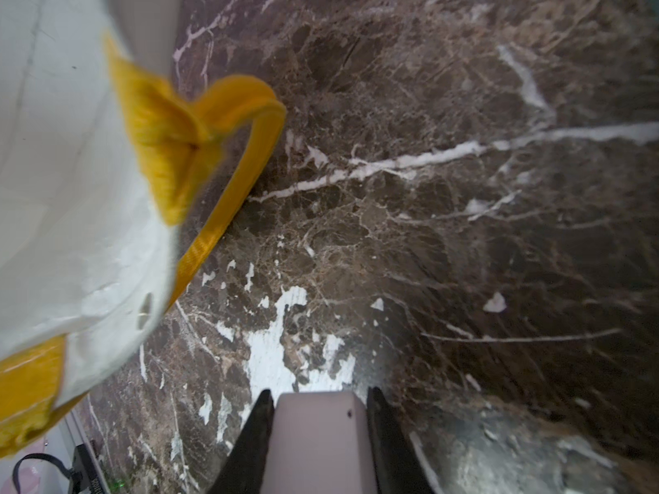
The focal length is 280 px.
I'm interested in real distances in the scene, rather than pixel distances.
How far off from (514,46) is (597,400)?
132 mm

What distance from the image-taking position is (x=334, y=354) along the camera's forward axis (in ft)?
0.533

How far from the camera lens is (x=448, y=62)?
13.7 cm

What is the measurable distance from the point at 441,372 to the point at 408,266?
0.156ft

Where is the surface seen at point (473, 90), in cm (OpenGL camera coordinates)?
(6.5, 6.6, -12.9)

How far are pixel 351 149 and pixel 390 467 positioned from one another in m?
0.142

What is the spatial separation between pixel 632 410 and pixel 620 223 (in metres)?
0.058

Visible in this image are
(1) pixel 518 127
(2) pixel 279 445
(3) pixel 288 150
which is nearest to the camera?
(2) pixel 279 445

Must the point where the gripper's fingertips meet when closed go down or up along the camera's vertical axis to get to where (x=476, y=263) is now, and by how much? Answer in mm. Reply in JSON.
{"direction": "up", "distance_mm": 44}

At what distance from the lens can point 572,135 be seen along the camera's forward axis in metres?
0.110

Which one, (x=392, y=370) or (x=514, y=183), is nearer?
(x=514, y=183)

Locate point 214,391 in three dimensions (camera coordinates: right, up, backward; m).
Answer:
(-0.096, -0.112, -0.225)

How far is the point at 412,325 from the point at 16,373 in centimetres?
18.7

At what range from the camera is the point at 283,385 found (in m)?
0.183

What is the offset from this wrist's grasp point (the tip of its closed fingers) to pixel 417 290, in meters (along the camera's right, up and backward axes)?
(0.047, 0.031, -0.043)

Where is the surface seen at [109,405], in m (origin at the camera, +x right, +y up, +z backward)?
(-0.295, -0.198, -0.355)

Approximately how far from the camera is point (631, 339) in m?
0.098

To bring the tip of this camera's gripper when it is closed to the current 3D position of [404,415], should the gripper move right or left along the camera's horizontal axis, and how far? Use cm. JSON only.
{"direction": "right", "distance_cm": 4.1}

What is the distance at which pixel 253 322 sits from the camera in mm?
203

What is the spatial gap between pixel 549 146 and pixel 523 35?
46mm

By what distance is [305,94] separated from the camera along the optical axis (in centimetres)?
18.8

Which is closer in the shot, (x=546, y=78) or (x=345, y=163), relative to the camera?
(x=546, y=78)

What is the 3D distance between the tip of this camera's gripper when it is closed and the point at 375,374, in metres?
0.061

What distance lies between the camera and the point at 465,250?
0.128m

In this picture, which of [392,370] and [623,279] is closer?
[623,279]

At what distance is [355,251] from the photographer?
0.159 m

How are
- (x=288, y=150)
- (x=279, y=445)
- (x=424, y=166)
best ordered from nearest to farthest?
(x=279, y=445) → (x=424, y=166) → (x=288, y=150)
